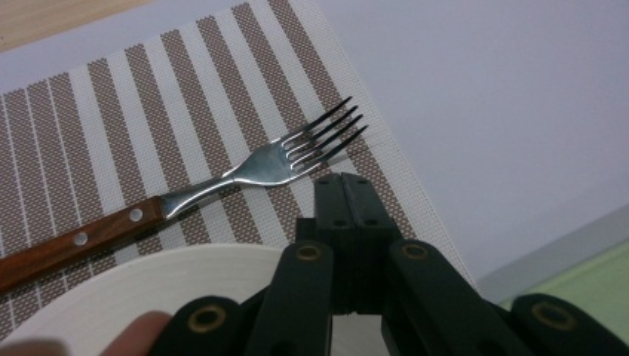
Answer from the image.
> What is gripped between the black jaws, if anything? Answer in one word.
Nothing
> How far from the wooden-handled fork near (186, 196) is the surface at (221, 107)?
56 mm
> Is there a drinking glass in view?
No, there isn't.
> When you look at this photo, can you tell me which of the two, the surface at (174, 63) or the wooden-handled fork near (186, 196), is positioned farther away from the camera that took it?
the surface at (174, 63)
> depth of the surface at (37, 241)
160 mm
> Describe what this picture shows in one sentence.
A fork with a wooden handle lies on a brown and white striped placemat beside a white round plate, with black gripper jaws and part of a person's fingers in the foreground.
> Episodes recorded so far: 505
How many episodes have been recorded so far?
505 episodes
